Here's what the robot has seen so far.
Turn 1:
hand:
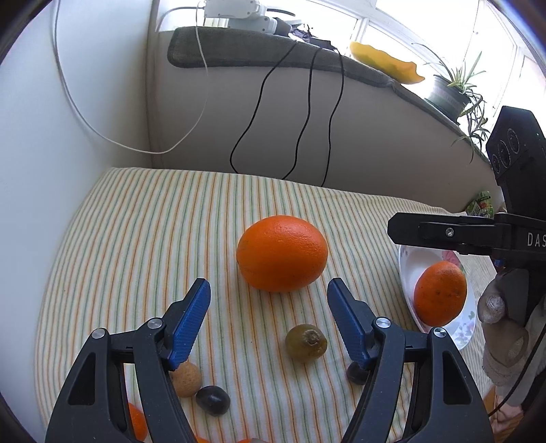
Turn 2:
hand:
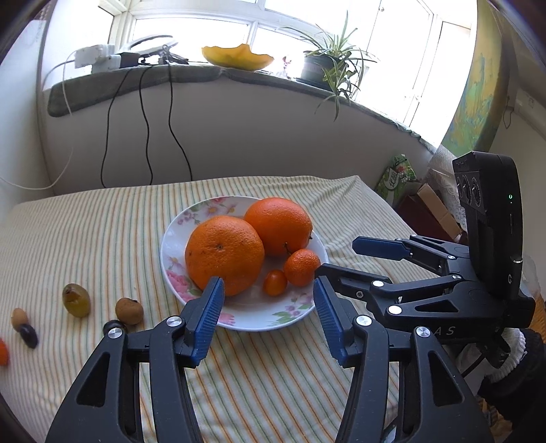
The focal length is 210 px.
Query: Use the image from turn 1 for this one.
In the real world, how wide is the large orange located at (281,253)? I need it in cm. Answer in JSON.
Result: {"result_cm": 7.6}
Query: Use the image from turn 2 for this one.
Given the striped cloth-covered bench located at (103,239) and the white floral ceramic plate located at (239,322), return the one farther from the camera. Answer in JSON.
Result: {"result": "striped cloth-covered bench"}
